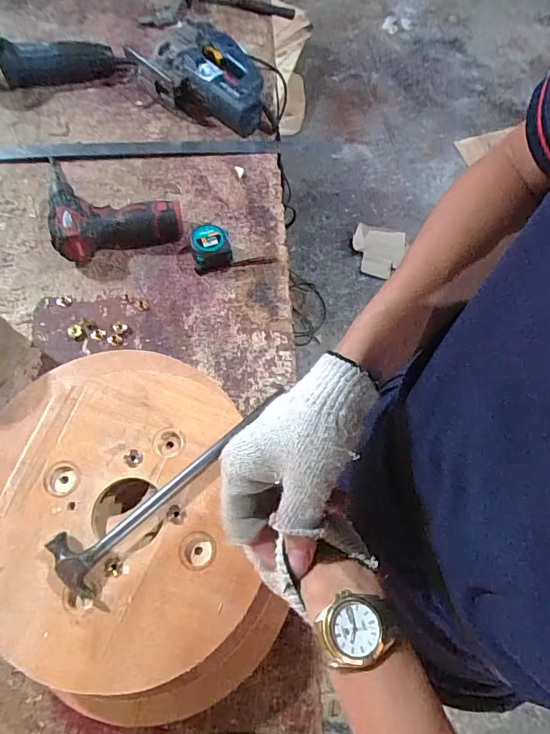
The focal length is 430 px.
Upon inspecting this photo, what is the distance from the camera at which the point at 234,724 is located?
0.463 meters

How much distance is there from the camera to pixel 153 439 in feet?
1.644

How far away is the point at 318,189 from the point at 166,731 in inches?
64.89

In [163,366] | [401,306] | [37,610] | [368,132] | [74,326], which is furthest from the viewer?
[368,132]

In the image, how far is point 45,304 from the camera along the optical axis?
0.647 metres

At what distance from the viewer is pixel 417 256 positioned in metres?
0.335

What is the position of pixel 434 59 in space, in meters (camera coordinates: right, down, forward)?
(0.675, -1.303, 1.832)

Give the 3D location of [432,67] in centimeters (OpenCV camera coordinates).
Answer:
(66.1, -126.1, 182.0)

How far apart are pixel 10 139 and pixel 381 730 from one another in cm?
95.8

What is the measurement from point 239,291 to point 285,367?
144mm

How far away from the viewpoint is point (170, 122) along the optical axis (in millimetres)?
799

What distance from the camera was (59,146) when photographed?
765 mm

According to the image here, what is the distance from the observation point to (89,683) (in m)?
0.406

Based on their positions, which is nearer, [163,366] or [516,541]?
[516,541]

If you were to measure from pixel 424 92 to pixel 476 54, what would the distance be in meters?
0.285

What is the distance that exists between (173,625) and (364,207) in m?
1.564

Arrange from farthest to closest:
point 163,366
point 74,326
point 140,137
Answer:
1. point 140,137
2. point 74,326
3. point 163,366

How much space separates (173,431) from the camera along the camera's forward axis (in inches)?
19.94

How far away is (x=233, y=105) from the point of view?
765mm

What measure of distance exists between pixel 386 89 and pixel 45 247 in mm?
1692

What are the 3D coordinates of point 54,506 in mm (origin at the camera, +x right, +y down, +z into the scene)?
(-238, 151, 469)

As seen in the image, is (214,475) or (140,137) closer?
(214,475)
